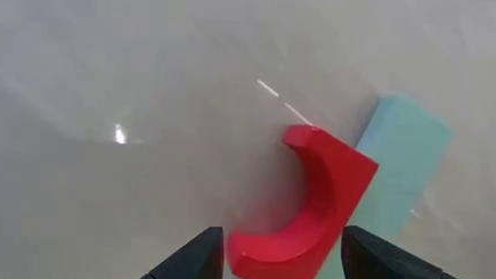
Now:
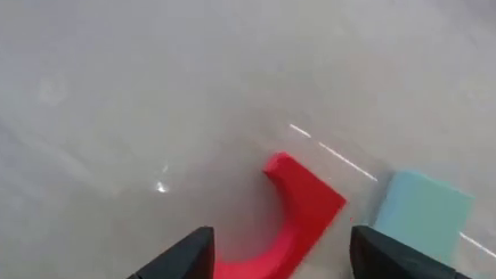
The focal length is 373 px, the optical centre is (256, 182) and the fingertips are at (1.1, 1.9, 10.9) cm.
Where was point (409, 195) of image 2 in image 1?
[396, 123]
